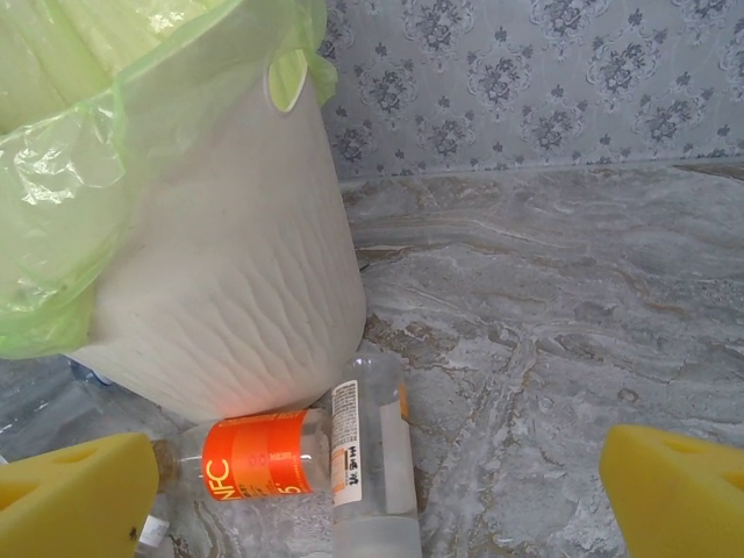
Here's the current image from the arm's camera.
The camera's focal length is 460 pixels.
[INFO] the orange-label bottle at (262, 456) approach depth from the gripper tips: 6.3 in
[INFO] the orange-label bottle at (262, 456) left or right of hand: Left
